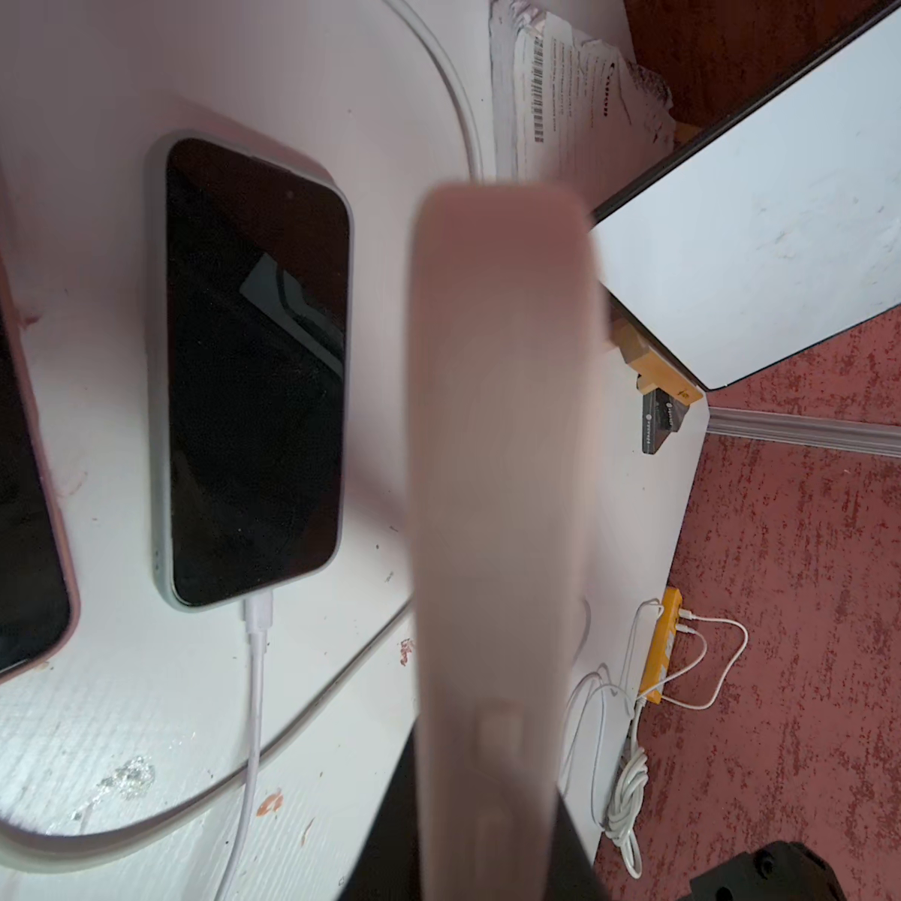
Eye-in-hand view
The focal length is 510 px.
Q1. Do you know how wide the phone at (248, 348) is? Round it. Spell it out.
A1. Seven centimetres.

